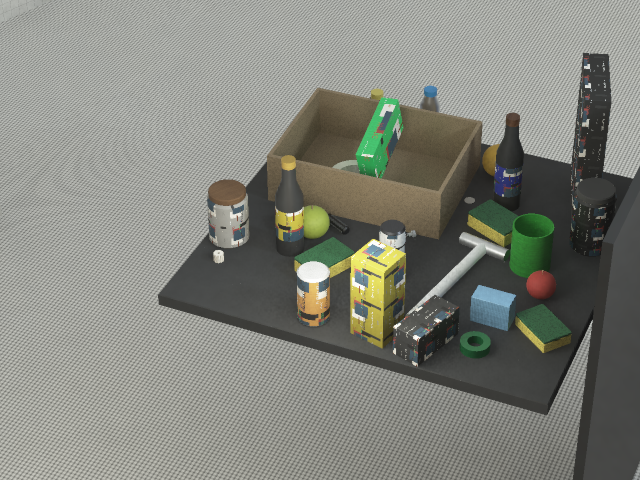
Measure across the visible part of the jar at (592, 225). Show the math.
True span ≈ 16.4 cm
Opposite edges: (589, 255), (597, 178)
Apparent span = sqrt((597 - 589)^2 + (255 - 178)^2) = 77 px
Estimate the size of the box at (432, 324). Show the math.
True span ≈ 15.3 cm
Opposite edges: (396, 354), (456, 306)
Apparent span = sqrt((456 - 396)^2 + (354 - 306)^2) = 77 px
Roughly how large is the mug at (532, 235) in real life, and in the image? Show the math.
True span ≈ 13.1 cm
Opposite edges: (529, 275), (534, 214)
Apparent span = sqrt((534 - 529)^2 + (275 - 214)^2) = 61 px
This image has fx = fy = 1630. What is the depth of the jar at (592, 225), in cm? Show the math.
Distance from the camera = focal length * true span / apparent span = 1630 * 16.4 / 77 = 347.2 cm
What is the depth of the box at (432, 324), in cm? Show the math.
Distance from the camera = focal length * true span / apparent span = 1630 * 15.3 / 77 = 323.9 cm
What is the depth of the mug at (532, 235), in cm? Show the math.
Distance from the camera = focal length * true span / apparent span = 1630 * 13.1 / 61 = 350.0 cm
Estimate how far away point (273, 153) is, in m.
3.58
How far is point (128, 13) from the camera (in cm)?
577.6
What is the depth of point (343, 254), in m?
3.42
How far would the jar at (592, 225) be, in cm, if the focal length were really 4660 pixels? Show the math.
Distance from the camera = focal length * true span / apparent span = 4660 * 16.4 / 77 = 992.5 cm
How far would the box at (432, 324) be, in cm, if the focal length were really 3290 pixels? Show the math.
Distance from the camera = focal length * true span / apparent span = 3290 * 15.3 / 77 = 653.7 cm
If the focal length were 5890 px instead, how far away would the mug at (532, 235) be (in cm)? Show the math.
Distance from the camera = focal length * true span / apparent span = 5890 * 13.1 / 61 = 1264.9 cm
